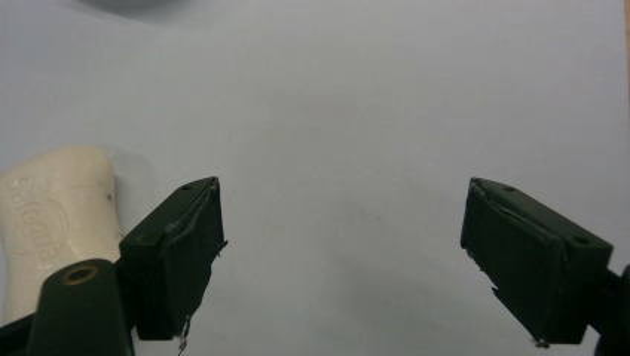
What's the depth of the point at (x=559, y=319) in this frame?
6.6 cm
Now find how far the point at (x=467, y=327) is from the point at (x=158, y=307).
12.8 cm
Check whether the distance from the camera to the point at (x=431, y=147) exceeds 40 cm.
no
Depth estimate for the point at (x=158, y=307), please.
6.6 cm
Farther one, the point at (x=360, y=168) or the point at (x=404, y=61)?
the point at (x=404, y=61)
How far is the point at (x=559, y=319) located from the point at (x=360, y=168)?
11.6 cm
Which has the larger depth value, the point at (x=376, y=76) or the point at (x=467, y=327)?
the point at (x=376, y=76)
